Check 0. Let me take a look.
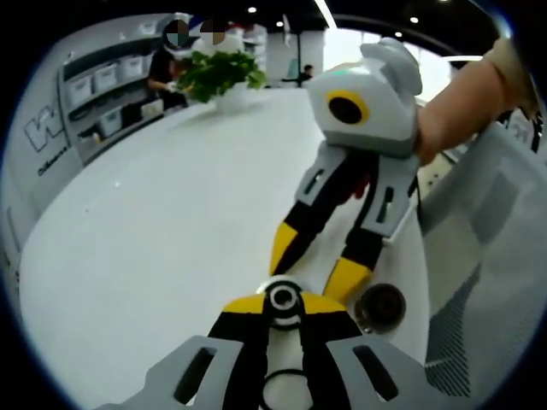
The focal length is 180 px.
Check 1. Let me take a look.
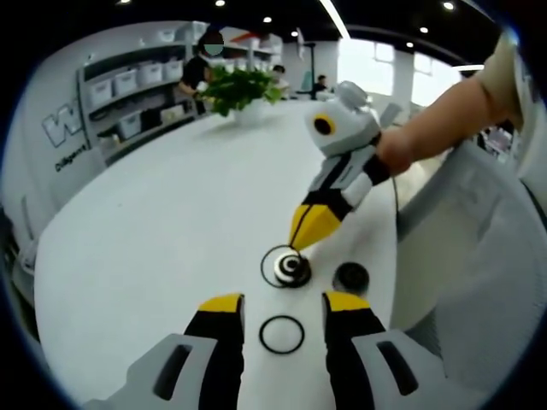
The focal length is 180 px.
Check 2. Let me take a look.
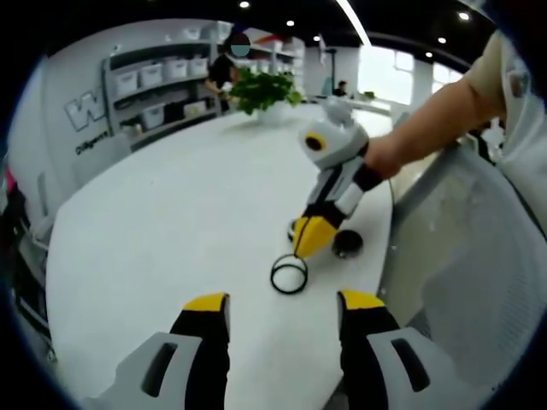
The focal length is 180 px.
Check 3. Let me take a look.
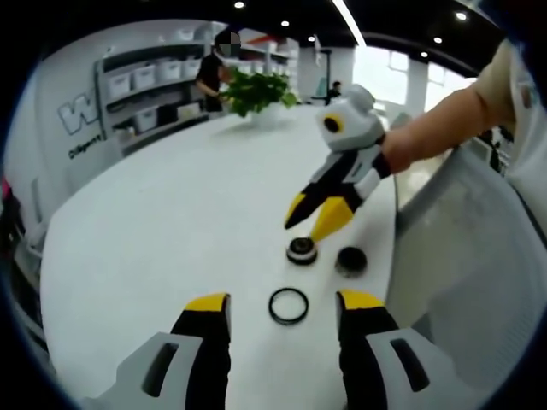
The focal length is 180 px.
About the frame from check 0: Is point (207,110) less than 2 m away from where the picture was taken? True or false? true
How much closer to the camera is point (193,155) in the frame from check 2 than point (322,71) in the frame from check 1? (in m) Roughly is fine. 2.99 m
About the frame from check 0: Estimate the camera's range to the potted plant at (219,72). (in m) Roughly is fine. 0.49 m
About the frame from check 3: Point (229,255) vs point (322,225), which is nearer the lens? point (322,225)
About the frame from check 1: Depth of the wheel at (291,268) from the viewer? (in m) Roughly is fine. 0.19 m
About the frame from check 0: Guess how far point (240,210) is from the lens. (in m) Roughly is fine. 0.21 m
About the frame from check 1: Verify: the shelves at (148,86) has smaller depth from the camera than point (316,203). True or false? false
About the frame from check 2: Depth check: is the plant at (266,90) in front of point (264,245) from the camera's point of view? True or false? false
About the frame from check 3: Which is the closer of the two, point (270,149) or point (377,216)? point (377,216)
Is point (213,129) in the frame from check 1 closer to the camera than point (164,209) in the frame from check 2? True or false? false
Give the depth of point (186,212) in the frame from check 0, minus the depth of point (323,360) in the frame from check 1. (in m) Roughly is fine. 0.09 m
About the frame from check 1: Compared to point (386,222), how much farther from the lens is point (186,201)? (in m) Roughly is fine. 0.07 m
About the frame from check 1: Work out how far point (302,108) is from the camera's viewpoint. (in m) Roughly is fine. 1.14 m
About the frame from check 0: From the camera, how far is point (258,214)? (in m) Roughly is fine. 0.21 m
